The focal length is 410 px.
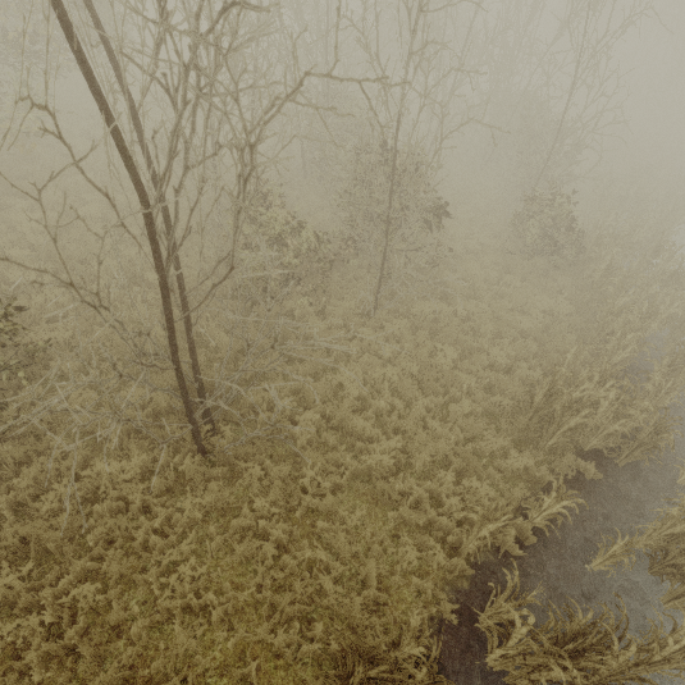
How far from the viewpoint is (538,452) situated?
8.46 metres

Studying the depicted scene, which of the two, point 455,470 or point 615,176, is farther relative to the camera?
point 615,176

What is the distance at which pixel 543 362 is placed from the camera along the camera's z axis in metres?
10.2

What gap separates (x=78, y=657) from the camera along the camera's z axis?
512 centimetres

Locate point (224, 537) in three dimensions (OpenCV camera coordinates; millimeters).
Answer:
(-1816, 3041, 6285)

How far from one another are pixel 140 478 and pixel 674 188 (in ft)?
95.2

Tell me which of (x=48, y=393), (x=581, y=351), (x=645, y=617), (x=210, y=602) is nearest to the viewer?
(x=210, y=602)

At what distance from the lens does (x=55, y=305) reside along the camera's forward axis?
9.65 meters

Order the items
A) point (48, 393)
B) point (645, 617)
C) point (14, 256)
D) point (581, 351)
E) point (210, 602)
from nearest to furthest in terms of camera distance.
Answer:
1. point (210, 602)
2. point (645, 617)
3. point (48, 393)
4. point (581, 351)
5. point (14, 256)

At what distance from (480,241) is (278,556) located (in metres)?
13.2

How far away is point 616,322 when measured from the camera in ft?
34.6

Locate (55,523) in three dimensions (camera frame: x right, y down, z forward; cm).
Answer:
(-400, 255, 581)

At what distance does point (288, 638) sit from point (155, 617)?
5.94 feet

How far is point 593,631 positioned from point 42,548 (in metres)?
7.73

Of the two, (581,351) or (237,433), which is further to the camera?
(581,351)

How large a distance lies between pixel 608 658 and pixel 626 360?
7370 millimetres

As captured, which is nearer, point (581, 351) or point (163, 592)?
point (163, 592)

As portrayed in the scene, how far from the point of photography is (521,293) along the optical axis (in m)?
13.0

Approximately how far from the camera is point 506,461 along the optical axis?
776 centimetres

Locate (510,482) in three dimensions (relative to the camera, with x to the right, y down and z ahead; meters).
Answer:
(3.38, 2.82, 7.89)

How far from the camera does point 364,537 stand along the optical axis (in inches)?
264

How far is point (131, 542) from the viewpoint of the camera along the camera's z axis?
6.25m

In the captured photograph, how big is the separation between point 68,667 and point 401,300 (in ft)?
32.6
